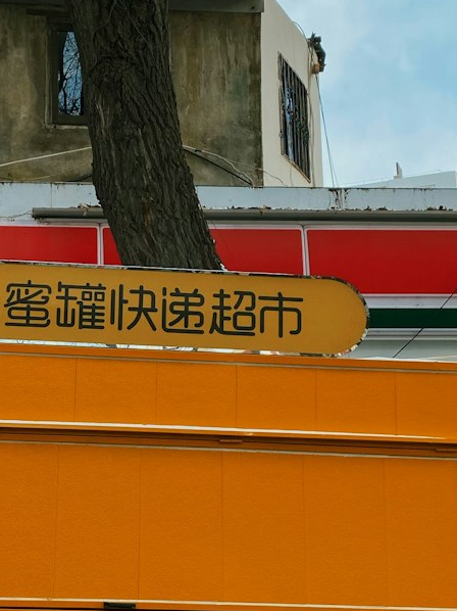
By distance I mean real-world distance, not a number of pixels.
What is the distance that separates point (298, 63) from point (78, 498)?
8838 millimetres

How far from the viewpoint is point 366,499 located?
6.22m

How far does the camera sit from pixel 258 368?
6176mm

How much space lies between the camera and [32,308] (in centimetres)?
606

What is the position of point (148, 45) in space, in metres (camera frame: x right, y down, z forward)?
(-0.52, -1.69, 7.80)

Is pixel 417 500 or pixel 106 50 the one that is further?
pixel 106 50

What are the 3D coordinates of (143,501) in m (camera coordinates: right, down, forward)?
(-0.42, 0.97, 5.94)

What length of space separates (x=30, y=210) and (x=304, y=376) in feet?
17.8

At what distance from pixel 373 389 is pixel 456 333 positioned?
5.04m

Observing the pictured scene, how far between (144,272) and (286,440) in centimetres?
112

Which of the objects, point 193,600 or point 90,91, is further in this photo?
point 90,91

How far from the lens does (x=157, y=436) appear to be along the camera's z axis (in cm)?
600

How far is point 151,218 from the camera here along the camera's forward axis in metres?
7.53

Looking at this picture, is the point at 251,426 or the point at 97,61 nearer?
the point at 251,426

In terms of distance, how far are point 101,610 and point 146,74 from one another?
3.55m

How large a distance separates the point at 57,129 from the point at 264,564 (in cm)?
668

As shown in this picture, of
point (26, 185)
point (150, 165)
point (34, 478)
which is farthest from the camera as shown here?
point (26, 185)

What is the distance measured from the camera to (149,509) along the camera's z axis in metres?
5.94

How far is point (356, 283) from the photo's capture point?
1115 cm

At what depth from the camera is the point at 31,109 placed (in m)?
11.7

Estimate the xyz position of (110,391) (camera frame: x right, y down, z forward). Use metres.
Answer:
(-0.59, 0.43, 5.98)

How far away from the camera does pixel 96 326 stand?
20.1 feet

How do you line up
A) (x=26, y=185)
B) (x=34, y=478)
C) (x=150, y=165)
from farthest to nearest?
(x=26, y=185) → (x=150, y=165) → (x=34, y=478)
